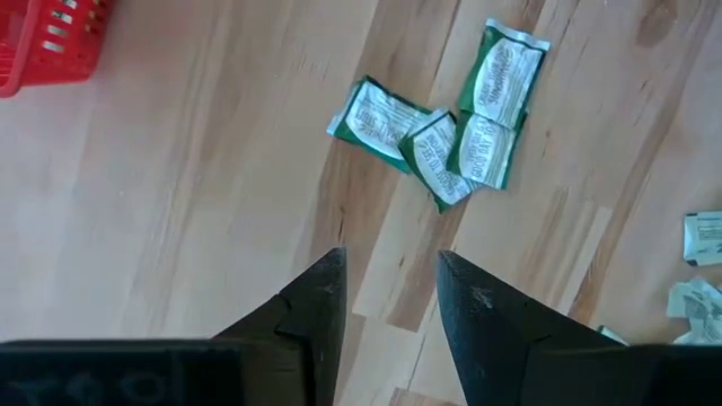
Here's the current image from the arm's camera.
fingertips to the red basket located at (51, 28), forward component along the gripper's axis only (centimetres)? A rough figure will do.
8
In the wrist cam, what up/down offset separates the end effector's pointing axis from the red basket (centimetres)? A rough figure will do. Positive means down.
-7
How big is the sideways gap from the hand to the red basket, and which way (centimetres)? A rough figure will do. Positive means left.
15
